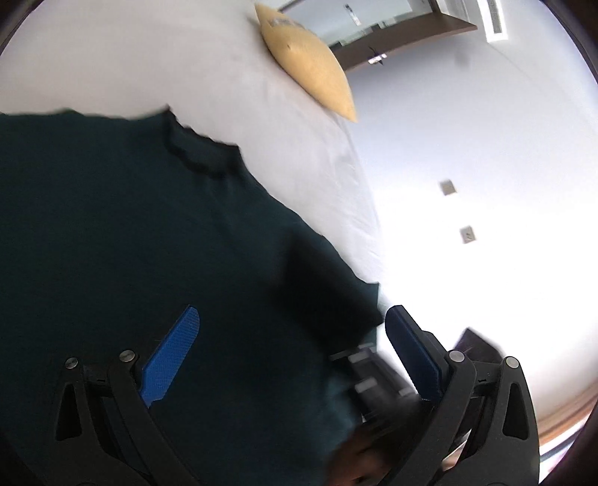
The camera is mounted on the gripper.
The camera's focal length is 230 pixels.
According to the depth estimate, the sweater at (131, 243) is 0.137 metres from the camera.
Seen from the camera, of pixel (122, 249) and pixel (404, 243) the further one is pixel (404, 243).
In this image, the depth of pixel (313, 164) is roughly 0.473 metres.
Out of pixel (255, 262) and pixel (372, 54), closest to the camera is pixel (255, 262).
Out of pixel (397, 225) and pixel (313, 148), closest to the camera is pixel (313, 148).
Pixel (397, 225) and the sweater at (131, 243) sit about 1.691 metres from each other.
